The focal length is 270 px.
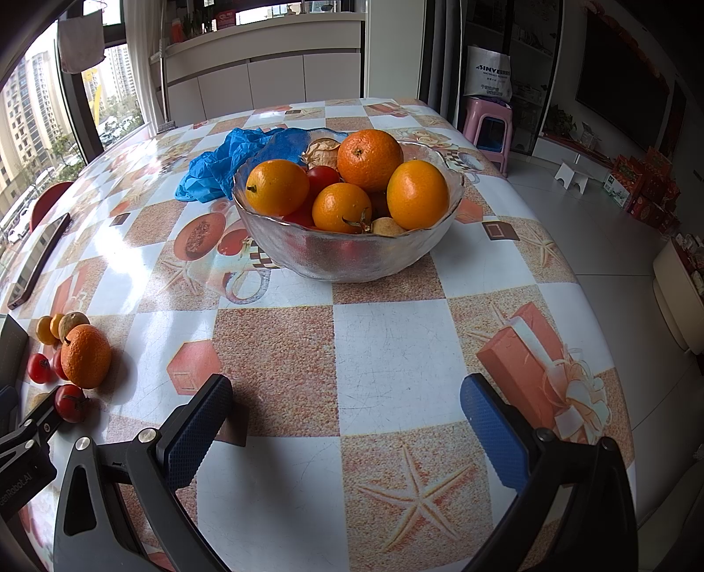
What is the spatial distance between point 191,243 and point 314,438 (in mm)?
162

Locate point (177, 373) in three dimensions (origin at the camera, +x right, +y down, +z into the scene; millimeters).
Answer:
(-89, 39, 119)

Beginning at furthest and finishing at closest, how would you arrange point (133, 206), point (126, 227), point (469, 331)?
point (133, 206), point (126, 227), point (469, 331)

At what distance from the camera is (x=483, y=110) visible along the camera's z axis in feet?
3.471

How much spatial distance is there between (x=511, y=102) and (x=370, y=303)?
206.0 centimetres

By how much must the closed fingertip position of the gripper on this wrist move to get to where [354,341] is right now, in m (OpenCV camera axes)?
(0.003, -0.015, 0.004)

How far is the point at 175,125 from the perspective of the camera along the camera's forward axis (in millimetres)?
995

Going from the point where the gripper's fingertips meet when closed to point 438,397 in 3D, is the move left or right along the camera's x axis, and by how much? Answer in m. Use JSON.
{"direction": "right", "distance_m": 0.042}

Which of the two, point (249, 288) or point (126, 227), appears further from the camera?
point (126, 227)

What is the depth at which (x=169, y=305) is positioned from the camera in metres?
0.145

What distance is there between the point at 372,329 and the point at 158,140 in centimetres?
55.3

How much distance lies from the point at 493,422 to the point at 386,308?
0.273 ft

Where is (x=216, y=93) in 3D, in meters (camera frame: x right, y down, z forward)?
(-0.706, -1.117, 1.030)

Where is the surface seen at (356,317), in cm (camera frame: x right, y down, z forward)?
(0.5, 1.0, 14.2)

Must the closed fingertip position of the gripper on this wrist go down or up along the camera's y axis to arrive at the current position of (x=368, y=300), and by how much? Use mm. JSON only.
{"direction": "up", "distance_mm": 35}

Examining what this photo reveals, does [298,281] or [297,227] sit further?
[298,281]

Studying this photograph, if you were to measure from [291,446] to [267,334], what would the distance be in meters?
0.059

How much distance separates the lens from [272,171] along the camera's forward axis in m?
0.134

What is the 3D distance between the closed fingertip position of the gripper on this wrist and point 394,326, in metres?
0.034

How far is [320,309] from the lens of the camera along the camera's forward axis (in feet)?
0.476

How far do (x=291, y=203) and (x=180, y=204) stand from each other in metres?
0.150

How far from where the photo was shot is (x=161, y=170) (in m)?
0.271

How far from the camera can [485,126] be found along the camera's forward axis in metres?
1.172

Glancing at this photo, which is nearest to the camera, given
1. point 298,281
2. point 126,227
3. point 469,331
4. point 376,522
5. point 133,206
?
point 376,522

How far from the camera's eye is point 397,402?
4.52 inches

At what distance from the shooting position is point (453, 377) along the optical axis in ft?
0.397

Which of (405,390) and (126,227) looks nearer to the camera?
(405,390)
